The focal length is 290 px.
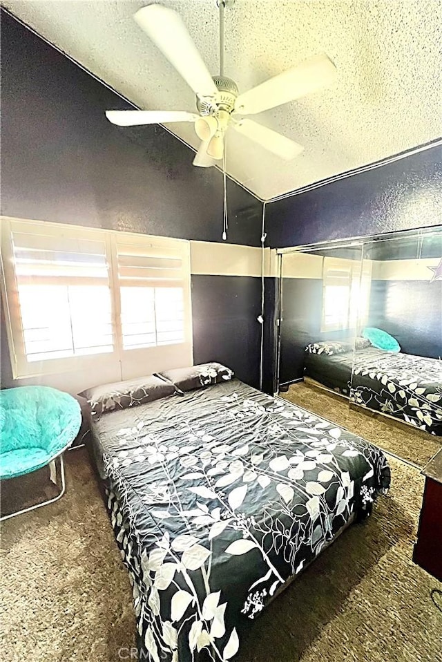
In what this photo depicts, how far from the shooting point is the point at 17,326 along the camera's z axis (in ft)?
7.41

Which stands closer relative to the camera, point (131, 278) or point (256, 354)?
point (131, 278)

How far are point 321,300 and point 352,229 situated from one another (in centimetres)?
103

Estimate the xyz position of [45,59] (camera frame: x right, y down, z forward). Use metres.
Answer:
(-1.31, -2.02, 2.16)

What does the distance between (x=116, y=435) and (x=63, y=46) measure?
112 inches

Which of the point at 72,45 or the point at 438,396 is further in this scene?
the point at 438,396

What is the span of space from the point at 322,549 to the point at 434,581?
0.60m

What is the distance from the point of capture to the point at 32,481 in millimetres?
2240

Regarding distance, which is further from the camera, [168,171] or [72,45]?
[168,171]

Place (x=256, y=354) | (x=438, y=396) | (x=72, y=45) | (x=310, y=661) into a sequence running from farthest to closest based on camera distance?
(x=256, y=354) > (x=438, y=396) > (x=72, y=45) > (x=310, y=661)

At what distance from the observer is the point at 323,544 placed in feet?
4.65

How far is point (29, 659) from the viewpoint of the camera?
1171 mm

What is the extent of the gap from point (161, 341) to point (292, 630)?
231 cm

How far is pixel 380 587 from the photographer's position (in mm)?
1430

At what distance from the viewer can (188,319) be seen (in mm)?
3146

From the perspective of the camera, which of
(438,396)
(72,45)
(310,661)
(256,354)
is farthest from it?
(256,354)

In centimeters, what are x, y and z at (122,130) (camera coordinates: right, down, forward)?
(-86, -175, 253)

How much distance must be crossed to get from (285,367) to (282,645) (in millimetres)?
2736

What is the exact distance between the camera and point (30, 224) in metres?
2.24

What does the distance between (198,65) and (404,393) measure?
2.99m

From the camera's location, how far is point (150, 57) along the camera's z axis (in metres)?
1.99

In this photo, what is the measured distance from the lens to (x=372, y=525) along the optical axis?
178 centimetres

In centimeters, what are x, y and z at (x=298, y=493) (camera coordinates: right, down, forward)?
(38, 79, 142)
